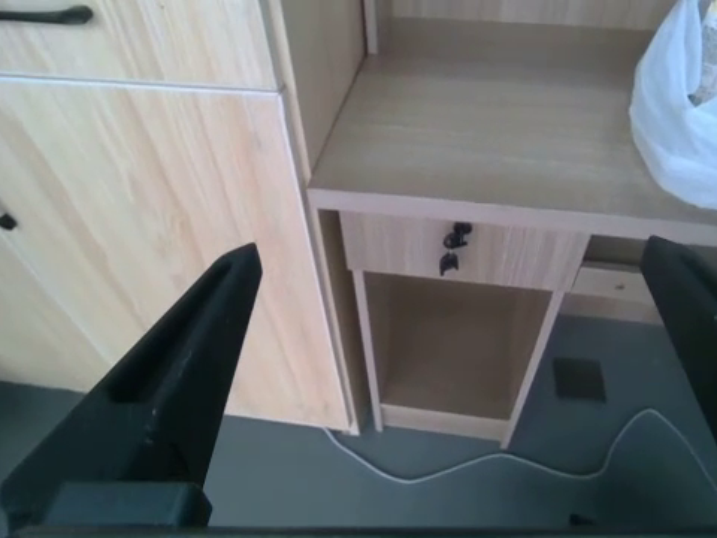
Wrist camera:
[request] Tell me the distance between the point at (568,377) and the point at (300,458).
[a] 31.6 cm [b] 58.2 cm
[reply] [b]
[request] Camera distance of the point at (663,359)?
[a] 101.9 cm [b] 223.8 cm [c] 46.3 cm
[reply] [a]
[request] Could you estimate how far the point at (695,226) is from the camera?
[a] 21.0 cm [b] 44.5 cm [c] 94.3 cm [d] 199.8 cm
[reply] [b]
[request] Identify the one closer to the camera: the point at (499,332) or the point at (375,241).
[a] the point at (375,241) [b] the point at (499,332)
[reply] [a]
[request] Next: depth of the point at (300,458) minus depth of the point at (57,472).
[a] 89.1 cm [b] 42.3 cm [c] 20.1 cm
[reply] [a]
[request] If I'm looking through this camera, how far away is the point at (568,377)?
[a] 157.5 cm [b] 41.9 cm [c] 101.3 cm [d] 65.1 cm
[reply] [c]
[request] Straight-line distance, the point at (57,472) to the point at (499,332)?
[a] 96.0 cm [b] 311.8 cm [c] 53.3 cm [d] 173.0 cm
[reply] [a]
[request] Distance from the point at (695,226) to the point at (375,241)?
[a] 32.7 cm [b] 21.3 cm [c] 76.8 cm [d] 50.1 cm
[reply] [a]
